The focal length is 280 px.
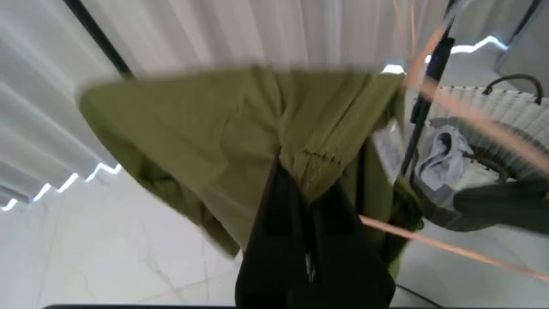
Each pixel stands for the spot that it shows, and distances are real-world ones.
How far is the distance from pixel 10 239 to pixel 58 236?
295mm

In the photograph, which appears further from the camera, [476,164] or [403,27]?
[403,27]

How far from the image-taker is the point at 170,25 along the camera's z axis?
110.8 centimetres

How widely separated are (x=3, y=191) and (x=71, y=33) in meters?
1.069

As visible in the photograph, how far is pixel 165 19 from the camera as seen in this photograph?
42.73 inches

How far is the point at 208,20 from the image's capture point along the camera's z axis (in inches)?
44.38

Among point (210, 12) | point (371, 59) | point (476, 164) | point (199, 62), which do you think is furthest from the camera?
point (371, 59)

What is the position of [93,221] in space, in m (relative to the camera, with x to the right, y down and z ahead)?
(-0.940, 0.344, 1.421)

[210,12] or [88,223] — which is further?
[88,223]

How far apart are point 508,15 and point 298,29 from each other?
115.3 centimetres

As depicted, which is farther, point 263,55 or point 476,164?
point 263,55

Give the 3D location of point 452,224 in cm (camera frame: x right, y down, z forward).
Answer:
(67.6, 26.1, 104.1)

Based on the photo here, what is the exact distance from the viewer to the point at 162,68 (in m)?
1.230

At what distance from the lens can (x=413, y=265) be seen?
104.6 cm

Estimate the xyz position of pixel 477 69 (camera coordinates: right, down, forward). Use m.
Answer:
(1.121, -0.473, 1.511)

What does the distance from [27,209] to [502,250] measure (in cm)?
229.5

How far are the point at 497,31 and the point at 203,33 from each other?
1.592m

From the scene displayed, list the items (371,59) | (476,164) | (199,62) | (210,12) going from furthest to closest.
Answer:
(371,59) > (199,62) > (210,12) > (476,164)

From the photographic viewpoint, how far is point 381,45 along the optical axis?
143.7 cm

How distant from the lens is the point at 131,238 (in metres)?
1.334

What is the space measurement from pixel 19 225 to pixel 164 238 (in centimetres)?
89.4

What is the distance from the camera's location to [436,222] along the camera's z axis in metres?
1.096

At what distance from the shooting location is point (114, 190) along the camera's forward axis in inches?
59.24
